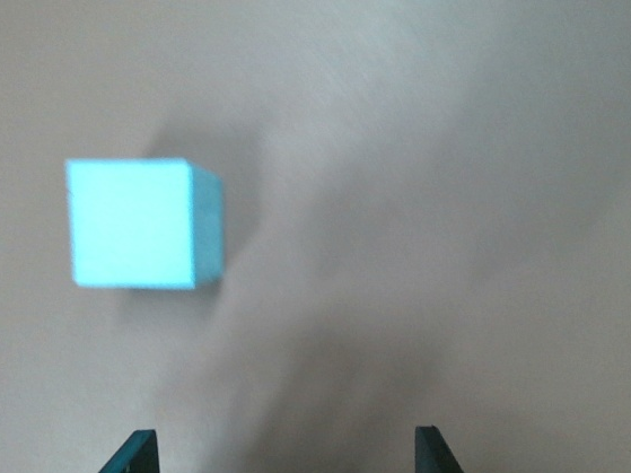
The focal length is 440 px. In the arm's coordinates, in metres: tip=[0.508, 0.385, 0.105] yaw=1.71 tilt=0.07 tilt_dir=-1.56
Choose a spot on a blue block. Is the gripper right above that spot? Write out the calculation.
Blue block: at (147, 217)
Where the gripper would land: (310, 350)
Offset right in the image: about -0.072 m
Offset up in the image: about 0.082 m
Image right, in the arm's axes = (cos(yaw), sin(yaw)) = (cos(1.71), sin(1.71)) = (-0.139, 0.990)
Image up, in the arm's axes = (-sin(yaw), cos(yaw)) = (-0.990, -0.139)
Move = offset right * image right + offset up * image up = -0.072 * (-0.139, 0.990) + 0.082 * (-0.990, -0.139) = (-0.071, -0.083) m
Target = tip + move = (0.508, 0.385) + (-0.071, -0.083) = (0.437, 0.302) m
Length of the move = sqrt((-0.071)^2 + (-0.083)^2) = 0.109 m
Lined up (within 0.02 m)? 0.109 >= 0.02, so no
